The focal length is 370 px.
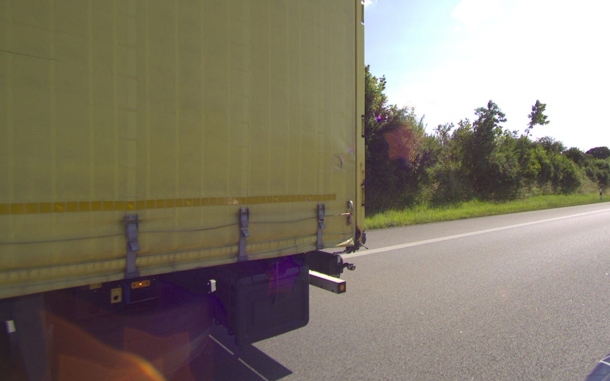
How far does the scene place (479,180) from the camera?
2513 cm

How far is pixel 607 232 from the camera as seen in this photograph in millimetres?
10492

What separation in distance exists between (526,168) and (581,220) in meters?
18.0

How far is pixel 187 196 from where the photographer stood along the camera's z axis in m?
2.22

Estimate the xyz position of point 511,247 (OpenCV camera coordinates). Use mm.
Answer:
(4700, 1250, 8176)

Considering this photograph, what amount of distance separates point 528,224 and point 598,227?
205cm

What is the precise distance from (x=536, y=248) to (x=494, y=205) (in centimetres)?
1544

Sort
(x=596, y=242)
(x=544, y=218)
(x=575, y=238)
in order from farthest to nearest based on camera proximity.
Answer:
(x=544, y=218)
(x=575, y=238)
(x=596, y=242)

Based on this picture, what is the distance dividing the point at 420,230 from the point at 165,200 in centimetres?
1029

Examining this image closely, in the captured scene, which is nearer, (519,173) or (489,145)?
(489,145)

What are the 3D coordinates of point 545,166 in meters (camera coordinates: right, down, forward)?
(22.17, -2.14, 32.93)

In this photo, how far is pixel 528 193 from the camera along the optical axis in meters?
27.7

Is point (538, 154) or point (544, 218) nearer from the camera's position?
point (544, 218)

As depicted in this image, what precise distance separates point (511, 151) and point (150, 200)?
3001 cm

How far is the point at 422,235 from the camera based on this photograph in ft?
32.9

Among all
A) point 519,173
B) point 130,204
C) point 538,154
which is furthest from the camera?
point 538,154

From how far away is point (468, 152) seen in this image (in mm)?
25440

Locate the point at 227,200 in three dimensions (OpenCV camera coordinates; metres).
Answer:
(-0.49, 0.06, 2.35)

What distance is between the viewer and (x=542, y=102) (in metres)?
31.9

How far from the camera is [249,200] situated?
2437 millimetres

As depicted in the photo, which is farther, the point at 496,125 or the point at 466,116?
the point at 466,116

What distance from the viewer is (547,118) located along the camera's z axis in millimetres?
32998

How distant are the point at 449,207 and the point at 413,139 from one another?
4.69m
